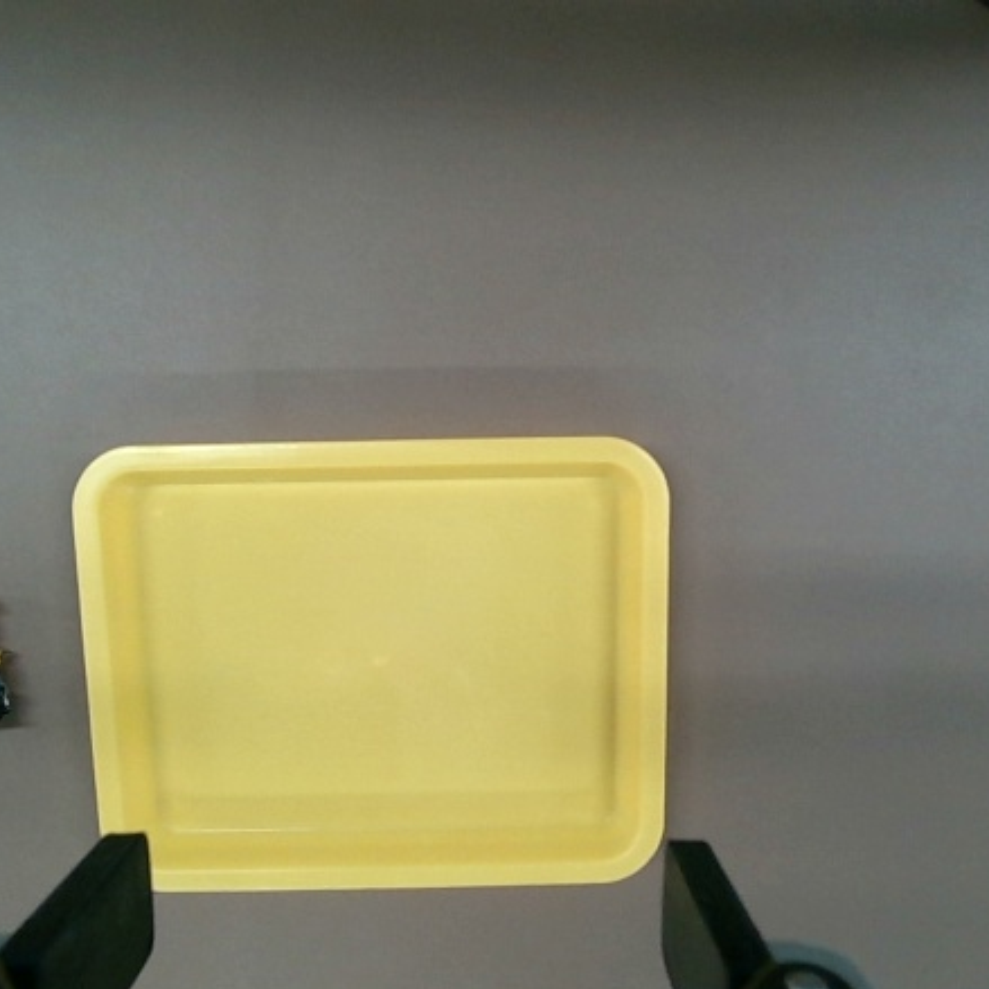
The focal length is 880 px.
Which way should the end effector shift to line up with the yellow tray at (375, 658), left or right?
Left.
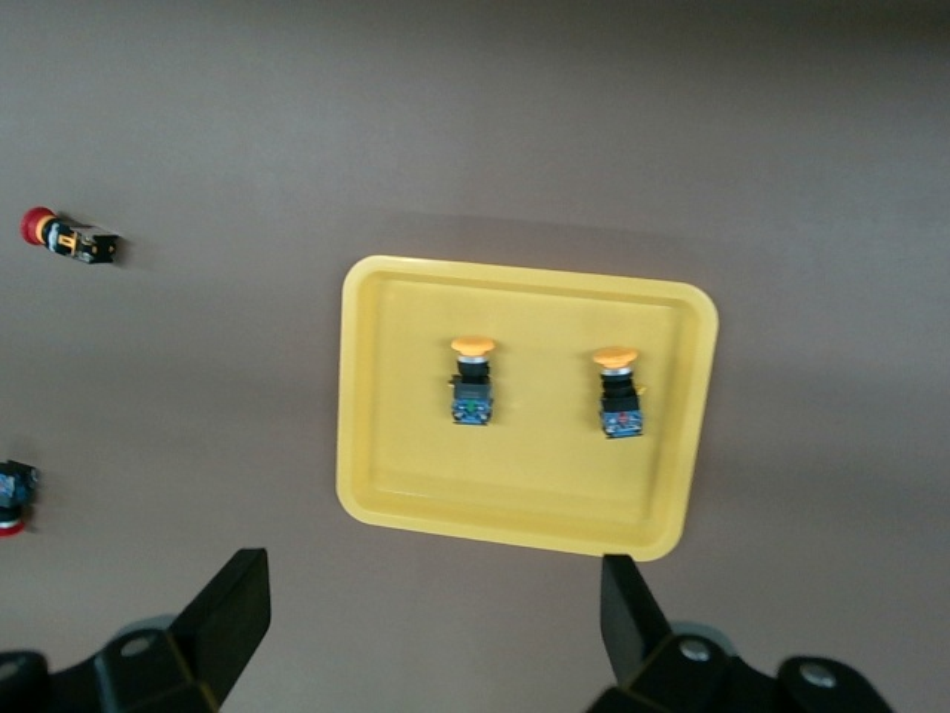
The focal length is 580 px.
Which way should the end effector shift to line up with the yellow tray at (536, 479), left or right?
Right.
